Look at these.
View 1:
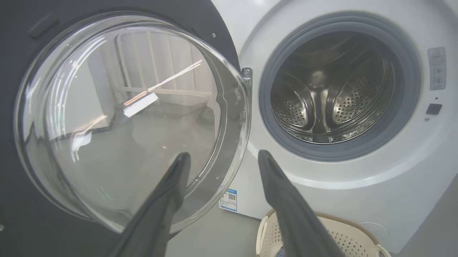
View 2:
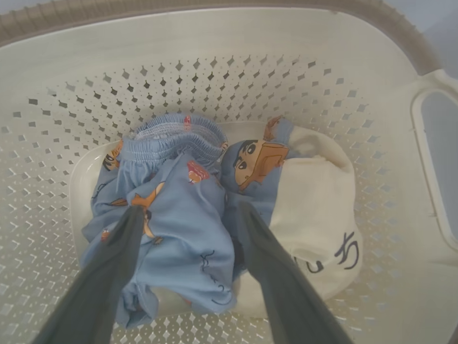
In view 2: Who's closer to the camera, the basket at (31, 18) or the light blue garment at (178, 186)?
the basket
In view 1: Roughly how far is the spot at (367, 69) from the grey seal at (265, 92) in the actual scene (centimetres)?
45.7 cm
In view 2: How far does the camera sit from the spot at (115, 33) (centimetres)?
14.0 cm
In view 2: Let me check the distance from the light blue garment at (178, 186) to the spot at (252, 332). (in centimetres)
14.2 cm
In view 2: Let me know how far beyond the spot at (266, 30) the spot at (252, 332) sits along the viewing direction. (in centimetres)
3.4 cm
